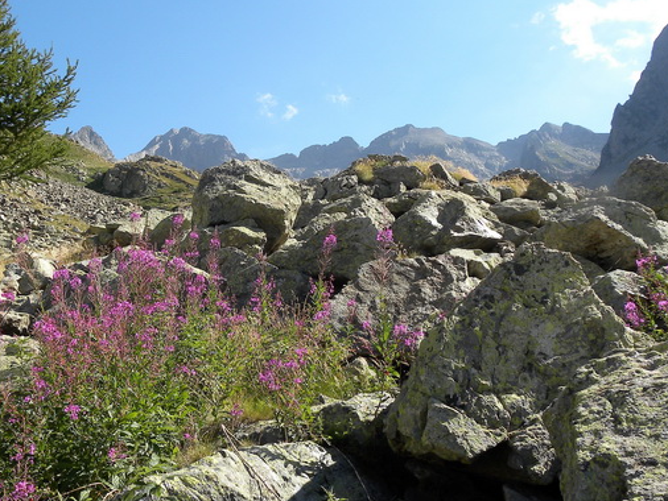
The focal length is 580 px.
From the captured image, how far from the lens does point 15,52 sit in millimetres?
17178

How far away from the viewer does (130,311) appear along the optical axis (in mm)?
5865

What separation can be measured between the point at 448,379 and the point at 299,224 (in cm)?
1020

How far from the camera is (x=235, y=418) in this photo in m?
5.77

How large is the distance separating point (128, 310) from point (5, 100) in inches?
582

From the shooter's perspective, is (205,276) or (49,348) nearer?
(49,348)

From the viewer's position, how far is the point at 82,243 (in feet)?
58.2

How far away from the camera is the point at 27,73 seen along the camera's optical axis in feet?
56.3

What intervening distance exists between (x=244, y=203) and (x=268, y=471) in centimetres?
903

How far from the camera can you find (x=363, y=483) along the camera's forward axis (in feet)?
17.2

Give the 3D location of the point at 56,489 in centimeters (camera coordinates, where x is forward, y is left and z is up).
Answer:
(430, 214, -184)

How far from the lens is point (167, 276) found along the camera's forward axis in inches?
298

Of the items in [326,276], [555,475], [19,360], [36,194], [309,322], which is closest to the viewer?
[555,475]

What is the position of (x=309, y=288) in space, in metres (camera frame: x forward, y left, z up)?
(10.24, 0.46, -0.66)

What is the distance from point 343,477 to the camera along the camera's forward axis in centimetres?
526

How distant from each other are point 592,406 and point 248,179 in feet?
37.0

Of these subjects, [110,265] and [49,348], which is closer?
[49,348]

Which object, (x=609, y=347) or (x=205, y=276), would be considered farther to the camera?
(x=205, y=276)

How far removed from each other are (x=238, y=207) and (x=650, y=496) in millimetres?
10918

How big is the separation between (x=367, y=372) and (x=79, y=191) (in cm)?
7167

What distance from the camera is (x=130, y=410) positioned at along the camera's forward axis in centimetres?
449

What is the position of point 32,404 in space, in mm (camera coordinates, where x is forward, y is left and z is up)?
(4614, 2518, -1288)

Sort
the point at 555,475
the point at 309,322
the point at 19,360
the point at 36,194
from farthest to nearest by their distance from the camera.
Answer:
the point at 36,194 > the point at 309,322 > the point at 19,360 > the point at 555,475
